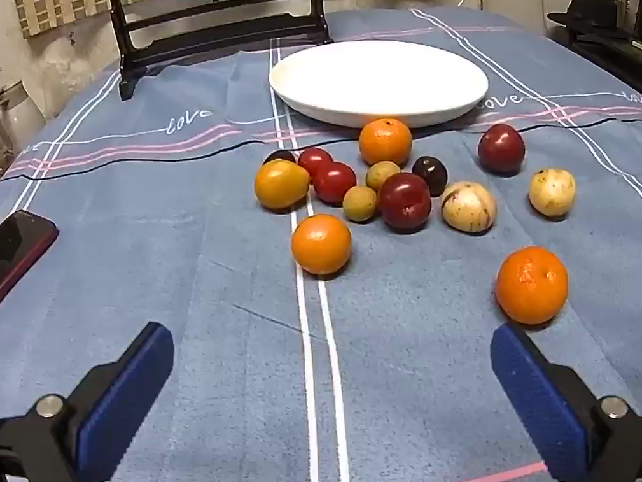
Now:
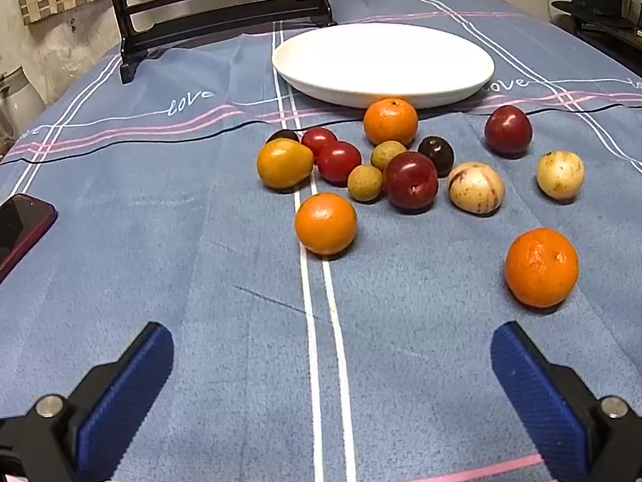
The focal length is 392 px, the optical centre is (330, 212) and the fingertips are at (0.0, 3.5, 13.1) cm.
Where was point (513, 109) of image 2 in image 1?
[506, 128]
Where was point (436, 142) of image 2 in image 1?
[429, 162]
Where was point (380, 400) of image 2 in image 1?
[373, 415]
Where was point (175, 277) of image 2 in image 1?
[174, 295]
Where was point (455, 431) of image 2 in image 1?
[446, 445]
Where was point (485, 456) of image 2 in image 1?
[475, 469]
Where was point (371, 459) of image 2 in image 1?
[365, 472]
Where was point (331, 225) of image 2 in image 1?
[327, 246]
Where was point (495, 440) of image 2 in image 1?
[485, 453]
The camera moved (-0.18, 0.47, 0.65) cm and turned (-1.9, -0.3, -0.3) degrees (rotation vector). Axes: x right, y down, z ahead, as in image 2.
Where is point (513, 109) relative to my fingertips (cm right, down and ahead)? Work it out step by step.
Same point in image 1: (506, 128)
Lens distortion: too large to triangulate
Depth ≈ 29.6 cm
Right of the camera ≈ 15.4 cm
Down from the camera ≈ -8.6 cm
Offset = (right, down, depth) − fingertips = (15.4, -8.6, 29.6) − (0.0, 3.5, 13.1) = (15.4, -12.1, 16.5) cm
Between the fingers? no
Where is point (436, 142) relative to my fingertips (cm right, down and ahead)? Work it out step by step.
Same point in image 1: (429, 162)
Lens distortion: small
Without the rotation = (429, 162) rotated by (1.9, 0.3, 0.3) degrees = (432, 149)
Shift in y = 149 − 142 = 7 px, too small to triangulate
Depth ≈ 28.7 cm
Right of the camera ≈ 8.0 cm
Down from the camera ≈ -5.3 cm
Offset = (right, down, depth) − fingertips = (8.0, -5.3, 28.7) − (0.0, 3.5, 13.1) = (8.0, -8.8, 15.6) cm
Between the fingers? no
